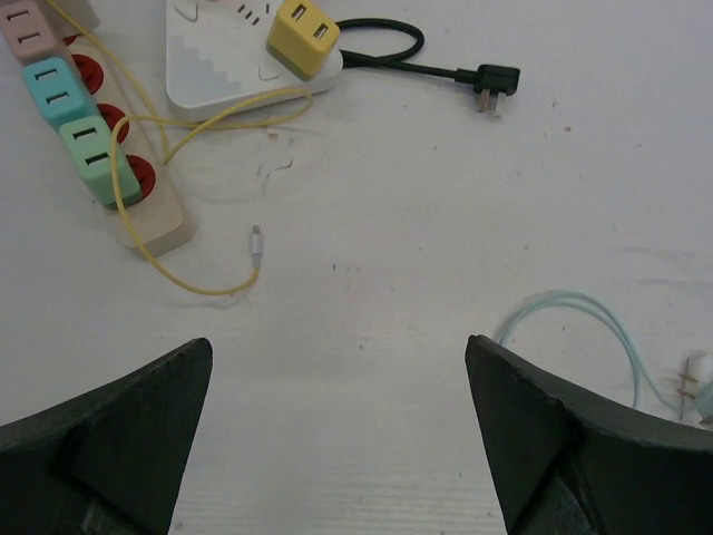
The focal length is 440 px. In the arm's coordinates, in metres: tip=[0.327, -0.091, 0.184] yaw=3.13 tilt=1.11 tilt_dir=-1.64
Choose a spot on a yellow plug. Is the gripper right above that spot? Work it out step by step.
Yellow plug: pixel (303, 36)
Going straight down, the gripper lands at: (319, 366)
Gap right in the image ≈ -0.019 m
Gap up in the image ≈ 0.206 m
Image right, in the arm's axes = (cos(yaw), sin(yaw)) = (cos(3.13), sin(3.13)) = (-1.000, 0.012)
Image up, in the arm's axes = (-sin(yaw), cos(yaw)) = (-0.012, -1.000)
Move = gap right × image right + gap up × image up = -0.019 × (-1.000, 0.012) + 0.206 × (-0.012, -1.000) = (0.017, -0.206) m
New position = tip + move = (0.327, -0.091) + (0.017, -0.206) = (0.344, -0.297) m
Distance to move = √(0.017² + (-0.206)²) = 0.207 m
Lined up (within 0.02 m)? 0.207 ≥ 0.02, so no
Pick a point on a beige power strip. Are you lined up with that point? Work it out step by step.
Beige power strip: pixel (162, 222)
Going straight down, the gripper lands at: (319, 366)
Gap right in the image ≈ -0.110 m
Gap up in the image ≈ 0.093 m
Image right, in the arm's axes = (cos(yaw), sin(yaw)) = (cos(3.13), sin(3.13)) = (-1.000, 0.012)
Image up, in the arm's axes = (-sin(yaw), cos(yaw)) = (-0.012, -1.000)
Move = gap right × image right + gap up × image up = -0.110 × (-1.000, 0.012) + 0.093 × (-0.012, -1.000) = (0.109, -0.094) m
New position = tip + move = (0.327, -0.091) + (0.109, -0.094) = (0.436, -0.185) m
Distance to move = √(0.109² + (-0.094)²) = 0.144 m
Lined up (within 0.02 m)? 0.144 ≥ 0.02, so no
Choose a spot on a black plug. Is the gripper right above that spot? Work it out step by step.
Black plug: pixel (494, 80)
Going straight down, the gripper lands at: (319, 366)
Gap right in the image ≈ 0.134 m
Gap up in the image ≈ 0.227 m
Image right, in the arm's axes = (cos(yaw), sin(yaw)) = (cos(3.13), sin(3.13)) = (-1.000, 0.012)
Image up, in the arm's axes = (-sin(yaw), cos(yaw)) = (-0.012, -1.000)
Move = gap right × image right + gap up × image up = 0.134 × (-1.000, 0.012) + 0.227 × (-0.012, -1.000) = (-0.137, -0.225) m
New position = tip + move = (0.327, -0.091) + (-0.137, -0.225) = (0.190, -0.316) m
Distance to move = √((-0.137)² + (-0.225)²) = 0.263 m
Lined up (within 0.02 m)? 0.263 ≥ 0.02, so no
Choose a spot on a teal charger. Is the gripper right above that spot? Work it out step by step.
Teal charger: pixel (62, 99)
Going straight down, the gripper lands at: (319, 366)
Gap right in the image ≈ -0.159 m
Gap up in the image ≈ 0.148 m
Image right, in the arm's axes = (cos(yaw), sin(yaw)) = (cos(3.13), sin(3.13)) = (-1.000, 0.012)
Image up, in the arm's axes = (-sin(yaw), cos(yaw)) = (-0.012, -1.000)
Move = gap right × image right + gap up × image up = -0.159 × (-1.000, 0.012) + 0.148 × (-0.012, -1.000) = (0.157, -0.150) m
New position = tip + move = (0.327, -0.091) + (0.157, -0.150) = (0.484, -0.241) m
Distance to move = √(0.157² + (-0.150)²) = 0.217 m
Lined up (within 0.02 m)? 0.217 ≥ 0.02, so no
